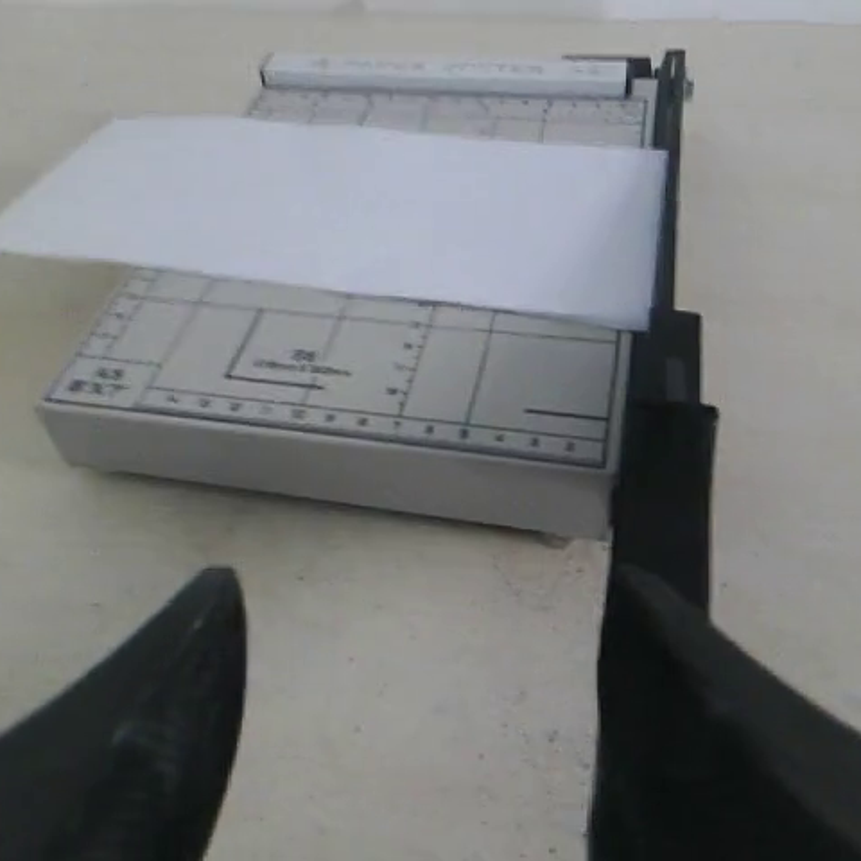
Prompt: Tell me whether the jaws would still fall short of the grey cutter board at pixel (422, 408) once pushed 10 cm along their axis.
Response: Yes.

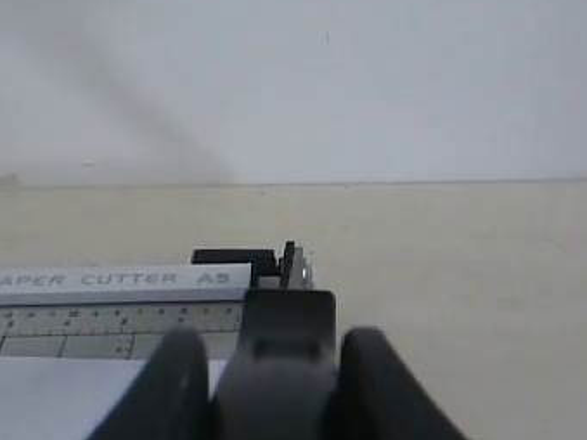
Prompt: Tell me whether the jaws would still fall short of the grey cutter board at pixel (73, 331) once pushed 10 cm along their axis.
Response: Yes.

